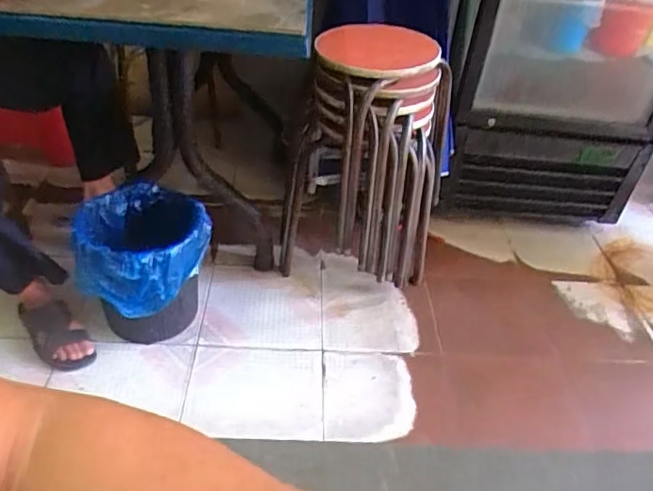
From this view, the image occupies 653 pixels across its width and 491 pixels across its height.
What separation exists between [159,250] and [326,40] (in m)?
0.626

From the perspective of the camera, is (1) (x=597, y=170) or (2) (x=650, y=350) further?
(1) (x=597, y=170)

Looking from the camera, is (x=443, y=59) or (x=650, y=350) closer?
(x=443, y=59)

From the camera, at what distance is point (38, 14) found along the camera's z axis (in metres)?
0.932

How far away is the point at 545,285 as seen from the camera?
158.6 cm

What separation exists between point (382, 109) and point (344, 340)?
22.80 inches

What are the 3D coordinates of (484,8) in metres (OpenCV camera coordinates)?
(0.408, -0.609, 1.441)

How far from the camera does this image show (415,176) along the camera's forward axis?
4.380 feet

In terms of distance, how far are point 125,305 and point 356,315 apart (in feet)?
1.844

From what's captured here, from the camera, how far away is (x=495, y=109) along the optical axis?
1.555 meters

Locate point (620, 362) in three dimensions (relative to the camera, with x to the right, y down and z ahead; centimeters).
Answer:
(74.6, 29.6, 142.1)

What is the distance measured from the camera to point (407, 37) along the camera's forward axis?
4.163 ft

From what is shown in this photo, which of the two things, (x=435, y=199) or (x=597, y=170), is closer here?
(x=435, y=199)

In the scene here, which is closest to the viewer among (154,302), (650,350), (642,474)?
(642,474)

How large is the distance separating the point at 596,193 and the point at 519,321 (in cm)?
51.5

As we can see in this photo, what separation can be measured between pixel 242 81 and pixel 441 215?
0.745 meters

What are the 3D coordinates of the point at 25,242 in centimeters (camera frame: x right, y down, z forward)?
(-58.2, -0.6, 110.2)

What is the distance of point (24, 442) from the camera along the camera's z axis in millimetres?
258

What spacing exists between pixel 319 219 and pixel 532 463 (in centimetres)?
142.0

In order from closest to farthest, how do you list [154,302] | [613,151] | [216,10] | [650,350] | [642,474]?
1. [642,474]
2. [216,10]
3. [154,302]
4. [650,350]
5. [613,151]

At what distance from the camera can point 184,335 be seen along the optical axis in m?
1.369

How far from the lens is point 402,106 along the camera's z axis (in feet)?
3.958

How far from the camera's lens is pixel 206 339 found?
1335mm
